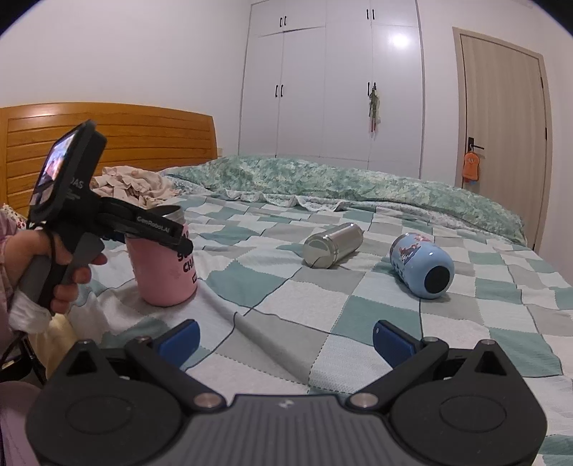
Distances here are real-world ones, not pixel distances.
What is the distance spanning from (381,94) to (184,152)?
1.67m

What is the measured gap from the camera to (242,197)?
3.508 feet

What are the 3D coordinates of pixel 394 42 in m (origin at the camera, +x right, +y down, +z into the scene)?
(0.926, -1.859, 1.592)

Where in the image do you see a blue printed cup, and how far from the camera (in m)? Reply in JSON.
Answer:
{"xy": [423, 265], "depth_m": 0.358}

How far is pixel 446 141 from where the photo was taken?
67.35 inches

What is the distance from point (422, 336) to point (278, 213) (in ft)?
2.23

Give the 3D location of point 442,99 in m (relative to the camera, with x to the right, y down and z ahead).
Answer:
(1.256, -1.290, 1.609)

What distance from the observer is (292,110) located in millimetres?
2203

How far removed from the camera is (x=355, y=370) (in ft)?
0.72

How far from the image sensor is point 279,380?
209 millimetres

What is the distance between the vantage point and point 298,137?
2260 millimetres

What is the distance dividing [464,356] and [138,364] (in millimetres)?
111

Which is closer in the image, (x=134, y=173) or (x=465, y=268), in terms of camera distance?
(x=465, y=268)

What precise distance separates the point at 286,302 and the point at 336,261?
0.18 m

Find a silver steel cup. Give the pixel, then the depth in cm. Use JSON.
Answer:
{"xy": [331, 246], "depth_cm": 45.2}

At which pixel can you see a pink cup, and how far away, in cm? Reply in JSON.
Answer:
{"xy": [163, 272], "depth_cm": 28.4}

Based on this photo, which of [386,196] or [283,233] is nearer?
[283,233]

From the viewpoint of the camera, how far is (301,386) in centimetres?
20.2

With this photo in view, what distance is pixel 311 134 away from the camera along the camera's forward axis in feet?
7.21
